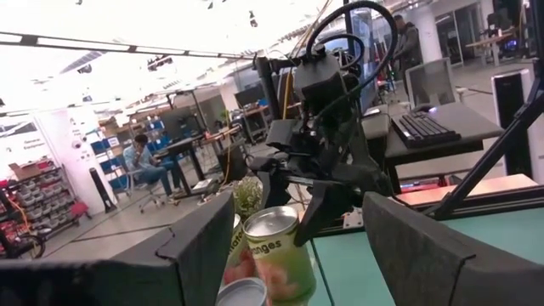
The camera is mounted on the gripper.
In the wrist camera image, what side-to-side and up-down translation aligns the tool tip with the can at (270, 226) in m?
Left: 0.02 m and down: 0.13 m
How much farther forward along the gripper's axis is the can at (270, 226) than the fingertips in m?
About 0.17 m
